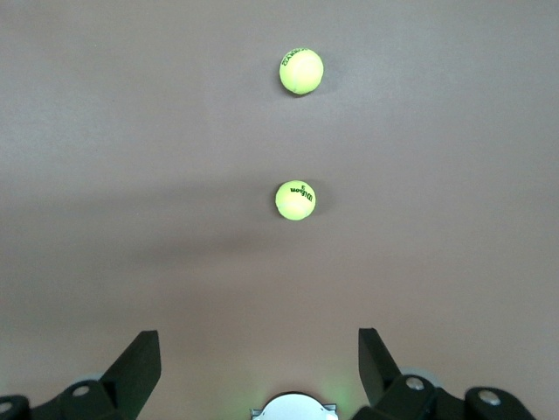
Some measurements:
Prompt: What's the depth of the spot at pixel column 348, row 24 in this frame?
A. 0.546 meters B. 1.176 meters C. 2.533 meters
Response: A

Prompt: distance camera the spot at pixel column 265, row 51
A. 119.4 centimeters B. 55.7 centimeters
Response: B

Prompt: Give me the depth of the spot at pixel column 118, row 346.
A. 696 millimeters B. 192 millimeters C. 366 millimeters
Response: A

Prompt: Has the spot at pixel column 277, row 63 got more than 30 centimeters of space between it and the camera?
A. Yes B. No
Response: A

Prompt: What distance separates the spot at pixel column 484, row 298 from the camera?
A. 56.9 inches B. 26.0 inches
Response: B

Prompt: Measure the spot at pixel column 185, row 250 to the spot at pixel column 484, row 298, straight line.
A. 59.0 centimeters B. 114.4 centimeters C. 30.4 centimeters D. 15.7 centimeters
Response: A

